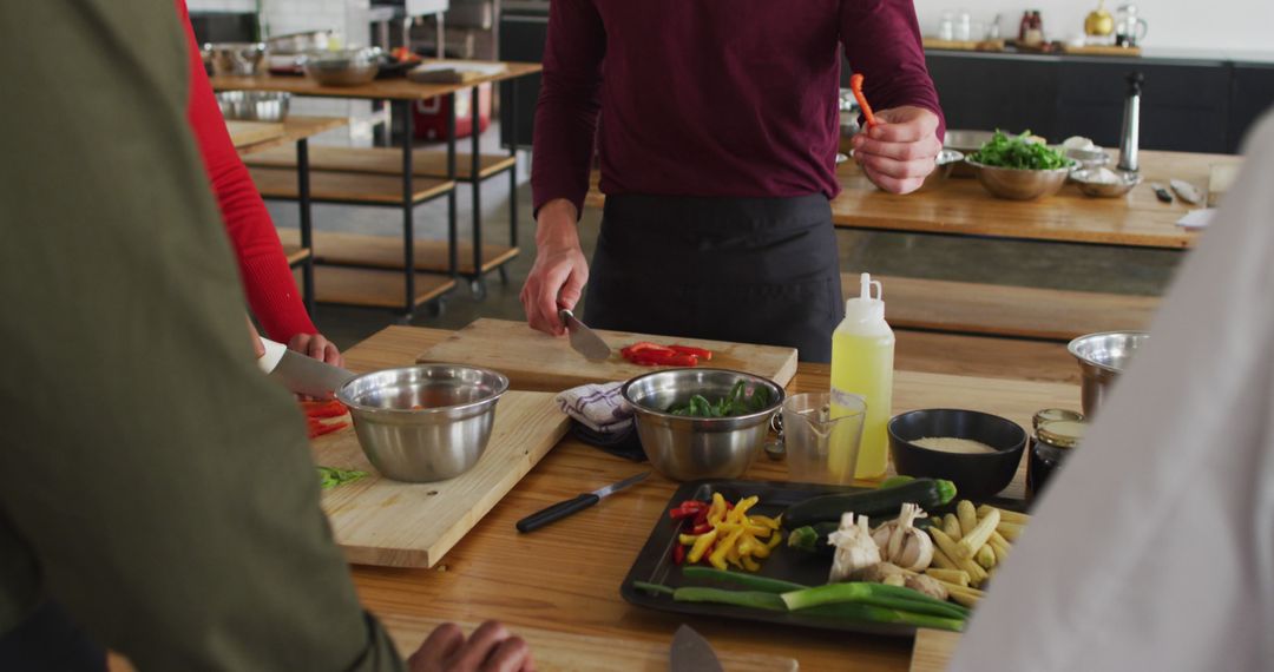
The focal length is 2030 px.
Operator: Estimate the real-world distance between the small black bowl located at column 958, row 465 and the large stainless steel bowl located at column 424, row 417. (in meters)
Robot: 0.60 meters.
Operator: Find out if the green zucchini located at column 871, row 502 is farther than 4 meters from the camera
Yes or no?
Robot: No.
Operator: Looking at this photo, what's the depth of the large stainless steel bowl located at column 424, row 417, in meters?
Robot: 2.25 meters.
Operator: How far does the yellow squeeze bottle located at column 865, row 373 lie from the point of view of this shot, in meters?
Robot: 2.41 meters.
Operator: the small black bowl located at column 958, row 465 further from lens than the surface at column 58, row 292
Yes or no?
Robot: Yes.
Operator: Give the depth of the green onion located at column 873, row 598 relative to the camera. (in meters)
Robot: 2.00 meters.
